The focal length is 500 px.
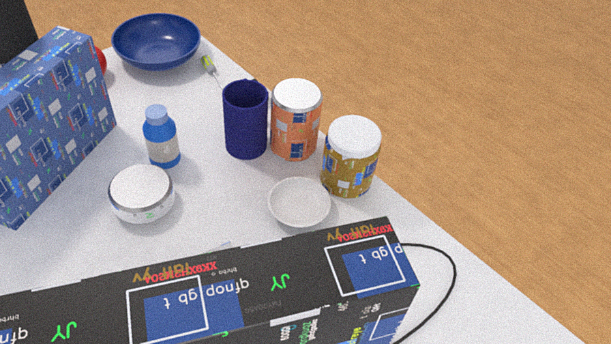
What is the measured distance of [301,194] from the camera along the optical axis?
72.7 centimetres

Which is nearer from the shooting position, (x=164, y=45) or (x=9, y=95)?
(x=9, y=95)

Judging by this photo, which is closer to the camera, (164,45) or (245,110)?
(245,110)

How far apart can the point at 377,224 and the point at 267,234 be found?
0.377m

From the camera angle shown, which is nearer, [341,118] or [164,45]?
[341,118]

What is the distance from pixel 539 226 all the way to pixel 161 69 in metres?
1.207

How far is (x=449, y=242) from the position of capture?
69.6cm

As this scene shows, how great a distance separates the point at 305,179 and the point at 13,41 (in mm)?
419

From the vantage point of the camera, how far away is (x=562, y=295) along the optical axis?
1359mm

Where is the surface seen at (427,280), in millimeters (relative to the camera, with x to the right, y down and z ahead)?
(160, 143, 654)

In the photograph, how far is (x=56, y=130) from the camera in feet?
2.185

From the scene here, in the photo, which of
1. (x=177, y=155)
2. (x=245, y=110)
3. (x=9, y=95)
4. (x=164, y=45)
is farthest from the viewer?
(x=164, y=45)

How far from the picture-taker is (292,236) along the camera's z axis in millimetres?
310

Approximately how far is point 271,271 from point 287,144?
1.501 feet

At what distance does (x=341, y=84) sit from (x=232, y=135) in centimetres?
120.5

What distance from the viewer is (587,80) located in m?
2.017

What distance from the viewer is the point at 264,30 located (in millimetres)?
2074

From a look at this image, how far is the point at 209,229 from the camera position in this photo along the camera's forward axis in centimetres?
68.0

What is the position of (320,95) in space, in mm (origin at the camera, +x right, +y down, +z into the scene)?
(22, -110, 713)

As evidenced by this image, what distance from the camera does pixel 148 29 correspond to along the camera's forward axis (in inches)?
36.96

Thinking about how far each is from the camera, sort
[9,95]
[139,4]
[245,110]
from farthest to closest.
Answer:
1. [139,4]
2. [245,110]
3. [9,95]

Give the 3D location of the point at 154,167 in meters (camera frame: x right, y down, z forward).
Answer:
(-0.212, -0.006, 0.699)

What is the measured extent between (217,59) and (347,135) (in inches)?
14.57
